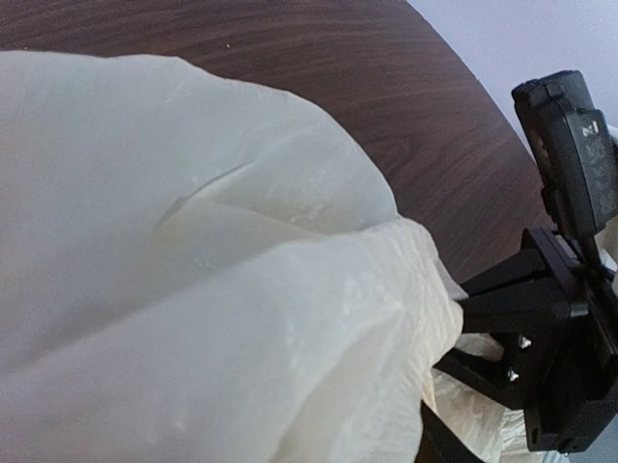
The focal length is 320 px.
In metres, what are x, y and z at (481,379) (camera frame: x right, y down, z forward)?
(0.074, 0.062, 0.125)

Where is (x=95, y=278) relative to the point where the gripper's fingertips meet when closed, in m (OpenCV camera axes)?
(-0.090, -0.038, 0.016)

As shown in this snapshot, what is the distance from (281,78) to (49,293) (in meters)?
0.20

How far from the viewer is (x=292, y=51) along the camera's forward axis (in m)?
0.23

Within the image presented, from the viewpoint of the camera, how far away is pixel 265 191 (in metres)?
0.16

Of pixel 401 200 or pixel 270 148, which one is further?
pixel 401 200

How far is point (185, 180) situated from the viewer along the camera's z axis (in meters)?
0.14

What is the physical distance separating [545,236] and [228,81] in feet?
0.66

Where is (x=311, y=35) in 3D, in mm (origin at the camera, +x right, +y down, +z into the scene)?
(-5, -182, 248)

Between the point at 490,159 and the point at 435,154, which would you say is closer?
the point at 435,154

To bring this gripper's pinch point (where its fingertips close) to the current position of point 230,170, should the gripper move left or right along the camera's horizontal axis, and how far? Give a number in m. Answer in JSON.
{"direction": "left", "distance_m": 0.044}

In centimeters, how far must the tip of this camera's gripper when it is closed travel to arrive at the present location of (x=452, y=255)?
17.1

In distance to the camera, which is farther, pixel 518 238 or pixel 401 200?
pixel 518 238

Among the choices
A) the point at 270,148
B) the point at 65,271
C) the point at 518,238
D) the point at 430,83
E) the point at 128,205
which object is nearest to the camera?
the point at 65,271

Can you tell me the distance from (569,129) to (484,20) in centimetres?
48.1

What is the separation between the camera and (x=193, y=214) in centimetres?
13.8

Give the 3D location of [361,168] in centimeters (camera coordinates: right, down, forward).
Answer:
(2.7, -4.5, 19.4)

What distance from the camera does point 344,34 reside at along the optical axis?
0.890 feet

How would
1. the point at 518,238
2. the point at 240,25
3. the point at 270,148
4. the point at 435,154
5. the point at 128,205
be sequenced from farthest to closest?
the point at 518,238 > the point at 435,154 > the point at 240,25 > the point at 270,148 > the point at 128,205

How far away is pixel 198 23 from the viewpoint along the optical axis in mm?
197

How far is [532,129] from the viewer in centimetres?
8.8

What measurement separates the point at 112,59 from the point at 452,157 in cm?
28.1

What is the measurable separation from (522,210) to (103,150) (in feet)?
1.24

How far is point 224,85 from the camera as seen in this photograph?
18.0 centimetres

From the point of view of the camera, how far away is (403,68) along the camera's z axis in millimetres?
294

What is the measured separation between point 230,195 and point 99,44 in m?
0.15
